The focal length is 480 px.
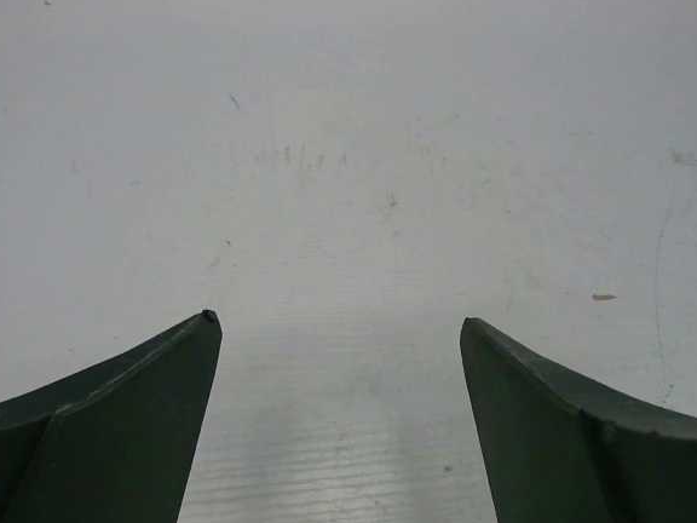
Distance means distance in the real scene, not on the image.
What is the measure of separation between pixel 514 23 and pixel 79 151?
1.087 feet

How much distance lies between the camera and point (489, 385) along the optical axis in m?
0.117

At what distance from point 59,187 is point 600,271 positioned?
30.9 cm

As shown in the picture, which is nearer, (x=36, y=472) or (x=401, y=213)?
(x=36, y=472)

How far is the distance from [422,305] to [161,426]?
0.513 feet

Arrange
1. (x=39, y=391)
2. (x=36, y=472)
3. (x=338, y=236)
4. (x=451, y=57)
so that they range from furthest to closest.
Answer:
1. (x=451, y=57)
2. (x=338, y=236)
3. (x=39, y=391)
4. (x=36, y=472)

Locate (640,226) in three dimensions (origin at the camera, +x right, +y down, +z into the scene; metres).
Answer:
(0.168, -0.020, 0.271)

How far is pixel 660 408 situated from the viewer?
0.256ft

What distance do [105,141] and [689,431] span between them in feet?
1.061

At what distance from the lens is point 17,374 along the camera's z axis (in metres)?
0.218

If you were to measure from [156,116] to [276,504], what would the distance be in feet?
0.808

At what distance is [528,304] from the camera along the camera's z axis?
242 mm

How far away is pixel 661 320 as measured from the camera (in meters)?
0.239

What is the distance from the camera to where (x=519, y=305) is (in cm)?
24.2

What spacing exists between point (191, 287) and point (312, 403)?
0.286 feet

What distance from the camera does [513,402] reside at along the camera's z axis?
99 mm

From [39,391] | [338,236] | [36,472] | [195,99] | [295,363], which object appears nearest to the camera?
[36,472]

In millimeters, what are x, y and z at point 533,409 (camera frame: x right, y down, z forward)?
(35, 28, 88)

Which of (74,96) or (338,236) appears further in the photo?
(74,96)

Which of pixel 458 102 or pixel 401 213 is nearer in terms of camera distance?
pixel 401 213

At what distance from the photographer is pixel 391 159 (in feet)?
0.966

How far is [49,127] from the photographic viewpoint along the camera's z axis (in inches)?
11.97

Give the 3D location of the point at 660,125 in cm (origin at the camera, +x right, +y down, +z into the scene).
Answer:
(21.0, -9.2, 31.7)
